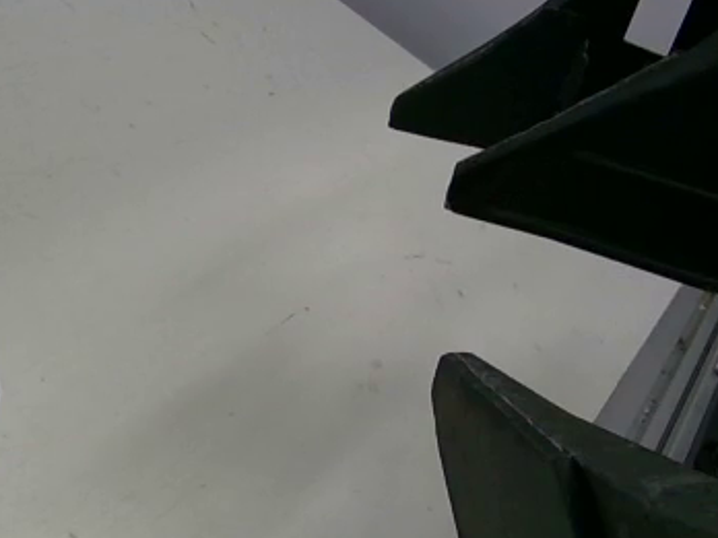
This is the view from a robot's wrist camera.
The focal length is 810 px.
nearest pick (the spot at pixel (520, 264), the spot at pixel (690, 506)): the spot at pixel (690, 506)
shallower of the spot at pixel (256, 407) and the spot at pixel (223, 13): the spot at pixel (256, 407)
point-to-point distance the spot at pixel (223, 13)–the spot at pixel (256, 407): 0.37 meters
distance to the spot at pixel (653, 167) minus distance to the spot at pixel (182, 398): -0.13 meters
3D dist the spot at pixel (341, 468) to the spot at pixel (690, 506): 0.31 meters
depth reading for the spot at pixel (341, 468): 0.38 meters
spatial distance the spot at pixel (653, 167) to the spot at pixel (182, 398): 0.22 meters
